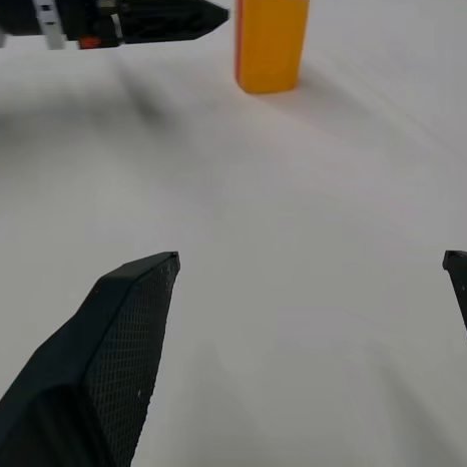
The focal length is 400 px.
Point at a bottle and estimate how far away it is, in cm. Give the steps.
Location: (270, 35)
Edge pixels: (235, 39), (304, 40)
Size in pixels = √((304 − 235)² + (40 − 39)²) = 69 px
Physical size ≈ 6.1 cm
Depth = focal length × physical size / size in pixels = 400 × 6.1 / 69 = 35.4 cm
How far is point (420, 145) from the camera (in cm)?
33.8
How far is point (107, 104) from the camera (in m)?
0.336
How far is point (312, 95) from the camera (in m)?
0.383
